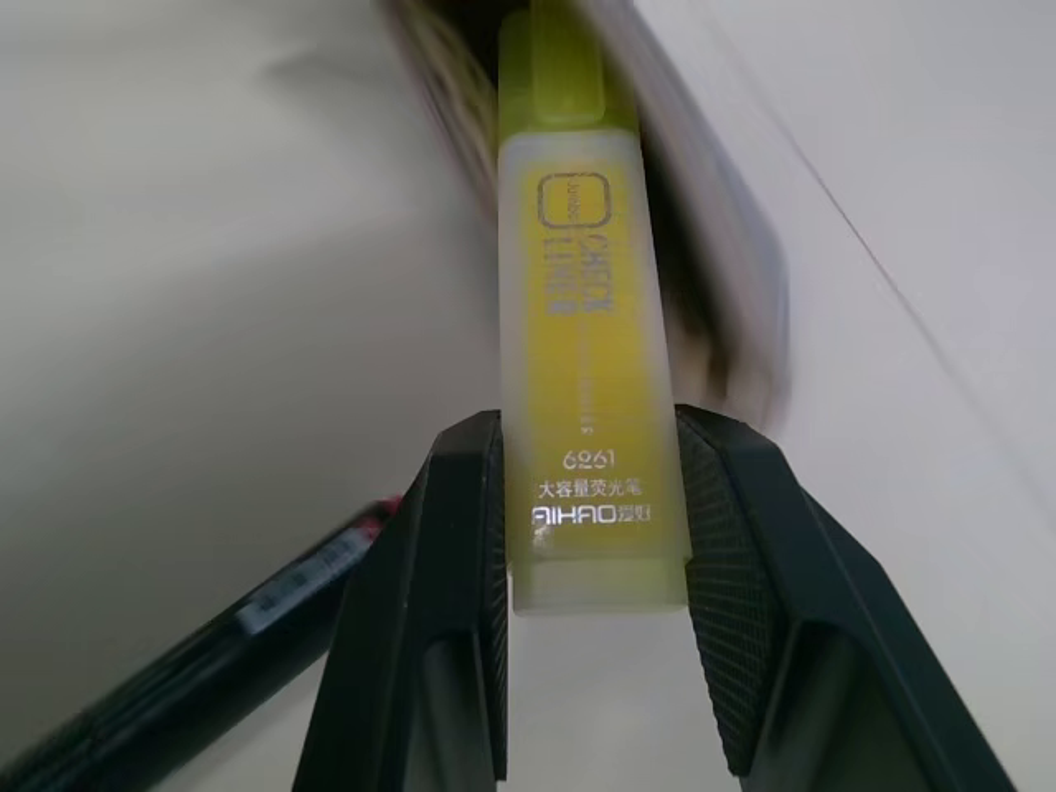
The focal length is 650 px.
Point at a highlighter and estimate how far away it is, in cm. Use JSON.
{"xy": [596, 499], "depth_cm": 8.4}
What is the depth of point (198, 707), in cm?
11.4
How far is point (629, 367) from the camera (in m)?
0.09
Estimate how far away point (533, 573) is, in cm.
8.2
